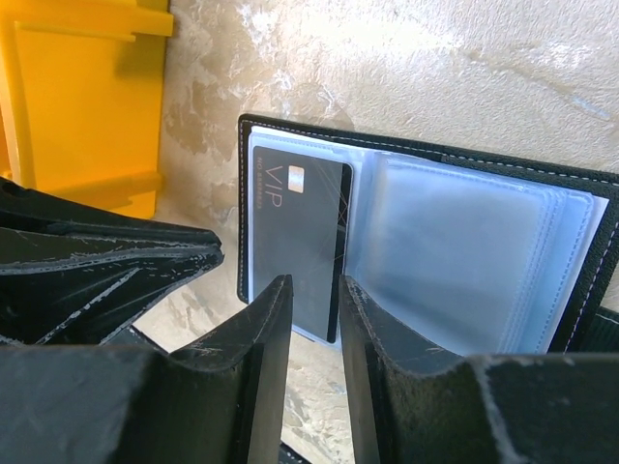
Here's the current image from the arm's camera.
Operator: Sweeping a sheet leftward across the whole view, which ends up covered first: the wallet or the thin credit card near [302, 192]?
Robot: the wallet
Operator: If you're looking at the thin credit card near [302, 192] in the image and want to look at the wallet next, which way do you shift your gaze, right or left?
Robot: right
